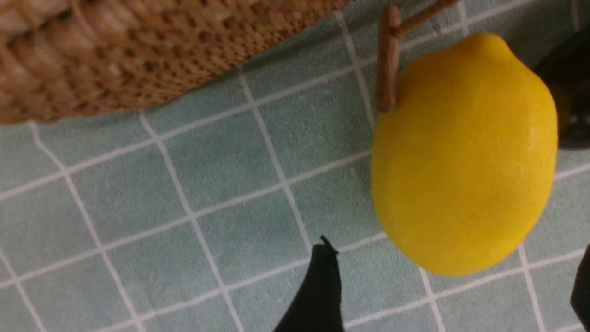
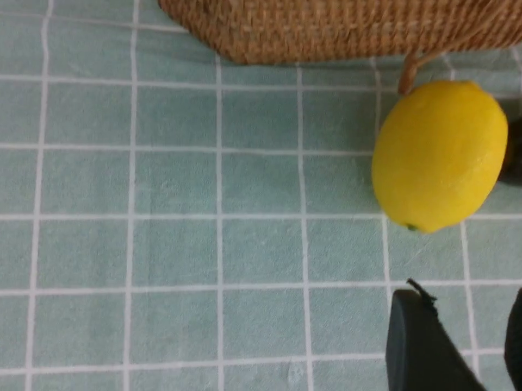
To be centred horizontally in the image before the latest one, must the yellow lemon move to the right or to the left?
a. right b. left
b. left
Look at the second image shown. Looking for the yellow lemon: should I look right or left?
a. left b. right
b. right
